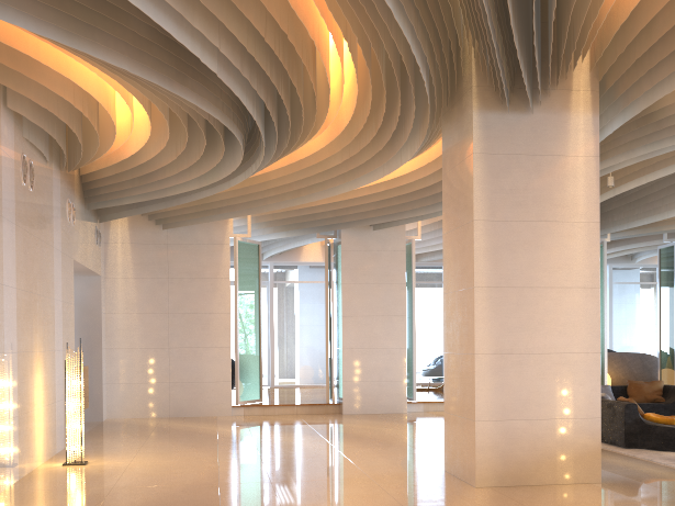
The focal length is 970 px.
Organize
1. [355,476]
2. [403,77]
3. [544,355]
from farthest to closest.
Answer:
[403,77]
[355,476]
[544,355]

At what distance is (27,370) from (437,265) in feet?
56.3

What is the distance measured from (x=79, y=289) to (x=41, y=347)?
6.34 metres

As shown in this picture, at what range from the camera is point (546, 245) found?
361 inches

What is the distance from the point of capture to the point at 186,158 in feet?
42.9

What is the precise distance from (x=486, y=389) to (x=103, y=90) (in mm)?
5246

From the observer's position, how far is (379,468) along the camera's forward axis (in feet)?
34.2

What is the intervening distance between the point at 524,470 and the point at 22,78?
604cm

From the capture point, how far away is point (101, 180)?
15.1 metres

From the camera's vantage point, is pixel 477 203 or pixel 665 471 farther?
pixel 665 471

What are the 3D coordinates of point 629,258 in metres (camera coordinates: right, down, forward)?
(8.15, 0.14, 26.88)

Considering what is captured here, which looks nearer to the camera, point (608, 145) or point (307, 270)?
point (608, 145)

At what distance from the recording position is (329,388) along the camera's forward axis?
63.1 ft

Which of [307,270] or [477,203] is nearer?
[477,203]

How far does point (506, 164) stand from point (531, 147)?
295 mm

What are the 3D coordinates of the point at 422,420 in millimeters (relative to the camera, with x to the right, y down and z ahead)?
(1460, 2903, 16639)

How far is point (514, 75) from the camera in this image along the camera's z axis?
9.24 m

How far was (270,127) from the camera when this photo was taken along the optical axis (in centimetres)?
1198

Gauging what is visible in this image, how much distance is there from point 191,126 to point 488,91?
4.87 meters

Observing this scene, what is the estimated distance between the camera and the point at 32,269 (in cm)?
1105

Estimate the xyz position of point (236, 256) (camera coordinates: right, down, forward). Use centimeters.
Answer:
(-190, 8, 1868)

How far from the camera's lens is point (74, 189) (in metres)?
14.5

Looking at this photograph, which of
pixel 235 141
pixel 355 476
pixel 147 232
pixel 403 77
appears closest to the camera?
pixel 355 476
